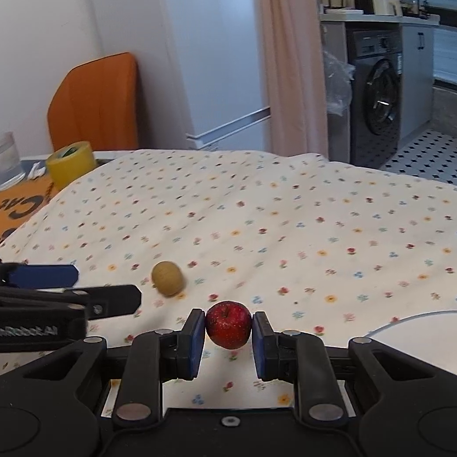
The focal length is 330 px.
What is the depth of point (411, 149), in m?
1.913
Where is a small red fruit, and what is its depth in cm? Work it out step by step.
Location: (228, 324)
Edges: (224, 348), (232, 301)
Size in pixels = √((232 − 224)² + (348 − 301)²) = 48 px
Real size ≈ 2.0 cm
Distance from the camera = focal length × real size / size in pixels = 330 × 2.0 / 48 = 13.8 cm
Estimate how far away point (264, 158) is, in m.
0.422
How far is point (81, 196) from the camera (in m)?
0.407
